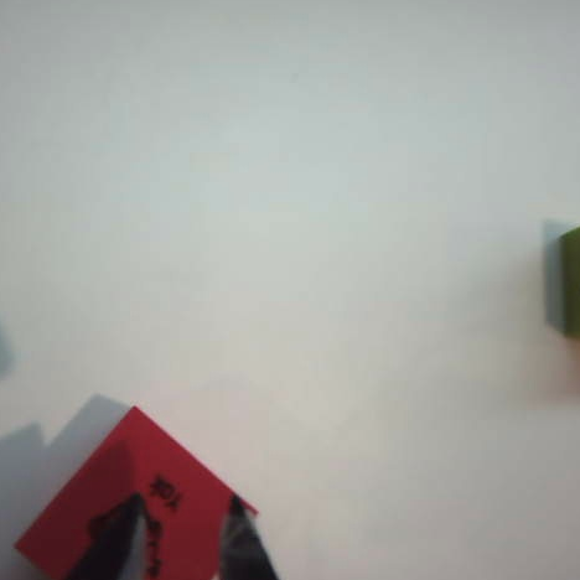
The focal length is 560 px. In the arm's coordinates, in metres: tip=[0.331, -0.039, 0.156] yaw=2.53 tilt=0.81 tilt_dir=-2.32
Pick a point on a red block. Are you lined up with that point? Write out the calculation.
Red block: at (128, 457)
Going straight down, the gripper lands at: (170, 494)
Error right in the image ≈ -0.013 m
Error up in the image ≈ 0.009 m
Image right, in the arm's axes = (cos(yaw), sin(yaw)) = (cos(2.53), sin(2.53)) = (-0.819, 0.574)
Image up, in the arm's axes = (-sin(yaw), cos(yaw)) = (-0.574, -0.819)
Move = error right × image right + error up × image up = -0.013 × (-0.819, 0.574) + 0.009 × (-0.574, -0.819) = (0.005, -0.015) m
Goal = tip + move = (0.331, -0.039) + (0.005, -0.015) = (0.336, -0.054) m
Distance to move = √(0.005² + (-0.015)²) = 0.016 m
Lined up (within 0.02 m)? 0.016 < 0.02, so yes
